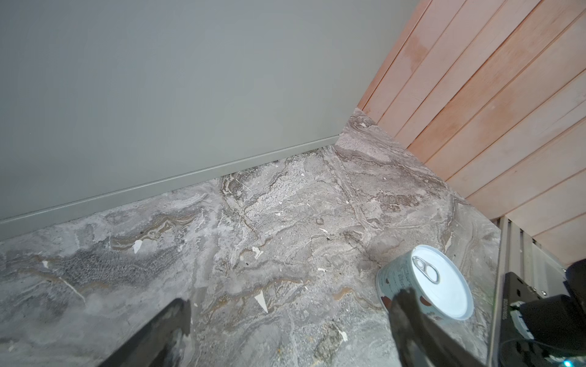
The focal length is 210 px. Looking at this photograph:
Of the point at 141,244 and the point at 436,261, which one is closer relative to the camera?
the point at 141,244

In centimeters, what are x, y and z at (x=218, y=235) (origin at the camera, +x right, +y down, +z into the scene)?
(-7.7, 4.9, 23.4)

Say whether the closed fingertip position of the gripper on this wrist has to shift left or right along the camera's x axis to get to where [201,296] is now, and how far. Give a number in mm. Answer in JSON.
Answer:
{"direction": "left", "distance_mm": 80}

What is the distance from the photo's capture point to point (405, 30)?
55.9cm

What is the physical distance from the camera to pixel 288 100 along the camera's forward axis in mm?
259

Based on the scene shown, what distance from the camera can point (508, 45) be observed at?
0.446 meters

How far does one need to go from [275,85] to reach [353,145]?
0.961ft

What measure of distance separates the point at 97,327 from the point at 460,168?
753 mm

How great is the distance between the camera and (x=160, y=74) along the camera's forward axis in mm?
155

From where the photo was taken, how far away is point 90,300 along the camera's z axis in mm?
165

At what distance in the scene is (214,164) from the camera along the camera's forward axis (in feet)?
0.853

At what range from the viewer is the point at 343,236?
296mm

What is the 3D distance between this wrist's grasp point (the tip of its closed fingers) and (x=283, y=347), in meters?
0.130

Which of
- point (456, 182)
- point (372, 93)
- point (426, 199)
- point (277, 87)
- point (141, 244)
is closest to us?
point (141, 244)

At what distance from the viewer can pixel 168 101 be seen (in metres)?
0.172

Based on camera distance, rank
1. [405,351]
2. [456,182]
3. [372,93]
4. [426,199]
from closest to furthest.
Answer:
[405,351] < [426,199] < [456,182] < [372,93]

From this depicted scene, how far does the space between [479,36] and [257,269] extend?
2.204 feet

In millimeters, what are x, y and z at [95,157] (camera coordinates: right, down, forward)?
(-157, -25, 168)

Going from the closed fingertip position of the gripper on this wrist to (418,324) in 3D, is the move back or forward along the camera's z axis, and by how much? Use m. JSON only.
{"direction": "back", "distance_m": 0.020}

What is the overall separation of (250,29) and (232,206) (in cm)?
17.6

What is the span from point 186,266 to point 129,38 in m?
0.177

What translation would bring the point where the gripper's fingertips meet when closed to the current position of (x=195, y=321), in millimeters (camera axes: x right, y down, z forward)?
(-79, 57, 86)

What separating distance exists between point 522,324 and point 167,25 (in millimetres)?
535

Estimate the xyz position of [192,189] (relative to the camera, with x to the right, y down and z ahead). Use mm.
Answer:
(-118, 0, 258)

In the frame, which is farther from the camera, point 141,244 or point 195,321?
point 141,244

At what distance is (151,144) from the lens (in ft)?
0.624

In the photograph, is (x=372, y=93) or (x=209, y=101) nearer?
(x=209, y=101)
